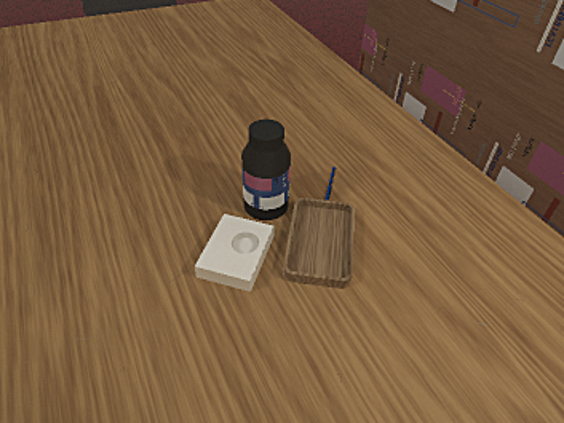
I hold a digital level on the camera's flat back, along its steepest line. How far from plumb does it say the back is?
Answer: About 47 degrees.
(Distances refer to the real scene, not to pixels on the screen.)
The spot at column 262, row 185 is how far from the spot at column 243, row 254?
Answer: About 6.1cm.
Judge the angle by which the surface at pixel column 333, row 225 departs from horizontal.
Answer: About 0 degrees.
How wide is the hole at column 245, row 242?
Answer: About 2.3cm.
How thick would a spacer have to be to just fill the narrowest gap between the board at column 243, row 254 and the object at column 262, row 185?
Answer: About 1.5cm.
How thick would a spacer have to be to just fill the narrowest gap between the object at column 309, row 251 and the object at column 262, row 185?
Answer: About 0.7cm.
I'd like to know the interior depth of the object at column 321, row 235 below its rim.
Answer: About 0.8cm.
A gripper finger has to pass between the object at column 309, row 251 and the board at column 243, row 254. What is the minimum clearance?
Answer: About 1.4cm.
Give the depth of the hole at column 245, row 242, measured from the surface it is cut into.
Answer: About 0.7cm.
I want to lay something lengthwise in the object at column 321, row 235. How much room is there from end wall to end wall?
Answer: About 8.3cm.
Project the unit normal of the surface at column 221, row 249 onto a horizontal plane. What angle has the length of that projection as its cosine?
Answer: About 90 degrees.
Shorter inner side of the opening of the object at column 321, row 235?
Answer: About 5.1cm.
